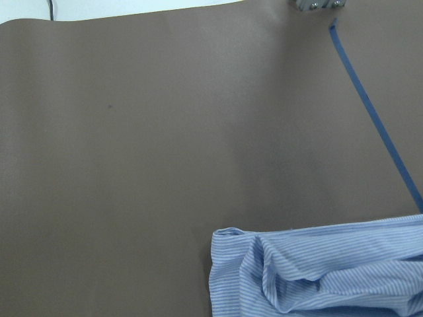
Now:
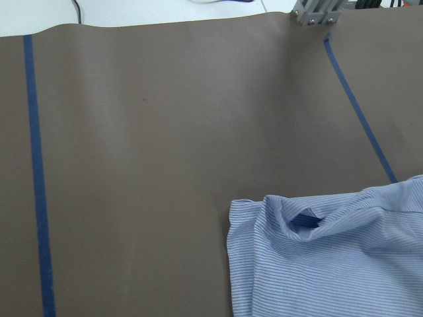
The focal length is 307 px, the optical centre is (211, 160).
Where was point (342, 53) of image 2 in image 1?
[352, 42]
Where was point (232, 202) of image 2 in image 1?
[214, 235]
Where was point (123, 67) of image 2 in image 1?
[86, 68]
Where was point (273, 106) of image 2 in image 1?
[267, 109]
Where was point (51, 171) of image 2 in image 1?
out of view
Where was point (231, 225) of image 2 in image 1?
[213, 263]
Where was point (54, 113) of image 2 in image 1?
[0, 126]
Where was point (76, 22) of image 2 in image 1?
[47, 16]
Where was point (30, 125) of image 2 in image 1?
out of view
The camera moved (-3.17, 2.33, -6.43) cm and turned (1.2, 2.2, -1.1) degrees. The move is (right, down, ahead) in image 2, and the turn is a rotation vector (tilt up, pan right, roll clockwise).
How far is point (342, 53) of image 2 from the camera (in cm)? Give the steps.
Same point in image 1: (352, 42)
Lens distortion: small
Without the rotation = (352, 42) rotated by (-1.2, -2.2, 1.1) degrees = (339, 54)
Parallax in x = 339 - 342 = -3 px, too small to triangulate
Estimated depth ≈ 45.4 cm
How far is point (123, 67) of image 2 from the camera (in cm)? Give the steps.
Same point in image 1: (86, 68)
Lens distortion: small
Without the rotation = (86, 68) rotated by (-1.2, -2.2, 1.1) degrees = (75, 71)
Parallax in x = 75 - 123 = -48 px
Pixels from centre = 75 - 211 = -136 px
Depth = (focal length * move right - pixels from centre * move ahead) / parallax = (307 * (-3.17) - (-136) * (-6.43)) / (-48) = (-973.19 - 874.48) / (-48) = -1847.67 / (-48) = 38.5 cm
